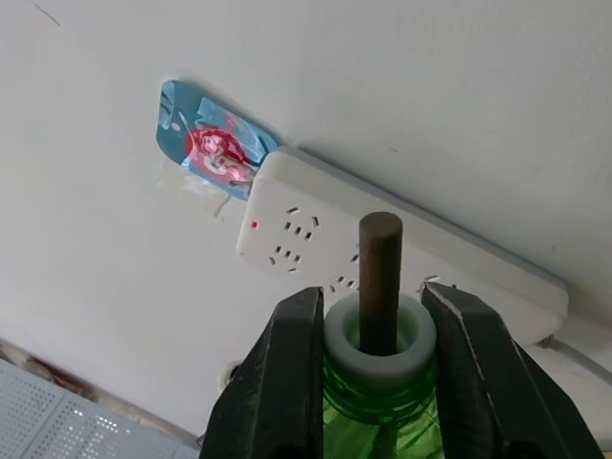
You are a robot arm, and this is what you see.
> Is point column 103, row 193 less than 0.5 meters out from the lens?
yes
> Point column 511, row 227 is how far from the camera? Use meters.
0.217
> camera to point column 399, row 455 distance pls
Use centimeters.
8.7
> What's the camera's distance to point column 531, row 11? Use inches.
5.5
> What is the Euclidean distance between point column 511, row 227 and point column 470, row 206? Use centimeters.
2.2
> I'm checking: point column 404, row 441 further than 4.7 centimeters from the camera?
yes
